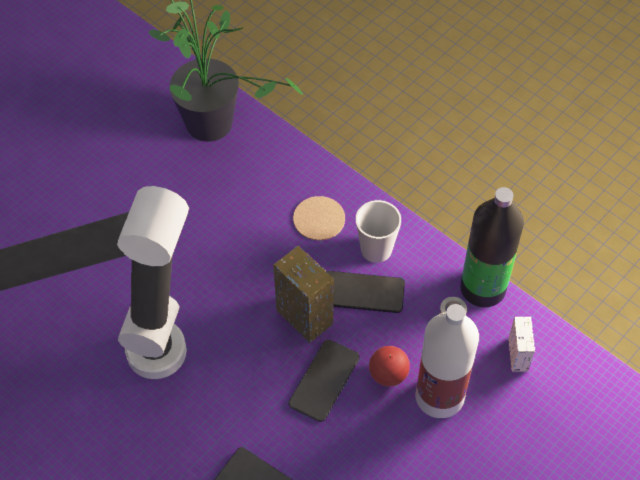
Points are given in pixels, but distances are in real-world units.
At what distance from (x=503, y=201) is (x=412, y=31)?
1.612 m

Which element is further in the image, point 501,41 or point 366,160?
point 501,41

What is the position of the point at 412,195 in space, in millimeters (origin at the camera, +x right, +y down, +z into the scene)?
(249, -120, 3168)

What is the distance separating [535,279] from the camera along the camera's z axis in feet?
9.928

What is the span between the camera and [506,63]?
3414mm

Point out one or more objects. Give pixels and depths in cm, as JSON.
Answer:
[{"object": "phone", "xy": [368, 292], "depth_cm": 222.3}, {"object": "cup", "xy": [377, 225], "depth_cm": 226.7}]

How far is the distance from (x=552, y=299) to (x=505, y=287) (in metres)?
0.853

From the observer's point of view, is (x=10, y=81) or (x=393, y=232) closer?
(x=393, y=232)

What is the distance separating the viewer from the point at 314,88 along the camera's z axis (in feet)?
11.046

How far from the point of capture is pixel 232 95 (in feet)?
7.646

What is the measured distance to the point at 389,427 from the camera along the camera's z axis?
6.842 feet

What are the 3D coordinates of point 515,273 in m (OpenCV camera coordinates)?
(0.505, 0.086, 3.036)

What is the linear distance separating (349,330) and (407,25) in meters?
1.547

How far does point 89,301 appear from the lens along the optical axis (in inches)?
87.58

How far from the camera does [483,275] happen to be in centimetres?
211.9

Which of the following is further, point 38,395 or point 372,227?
point 372,227

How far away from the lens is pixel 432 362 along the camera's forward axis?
1.933 metres

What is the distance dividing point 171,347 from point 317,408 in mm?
287
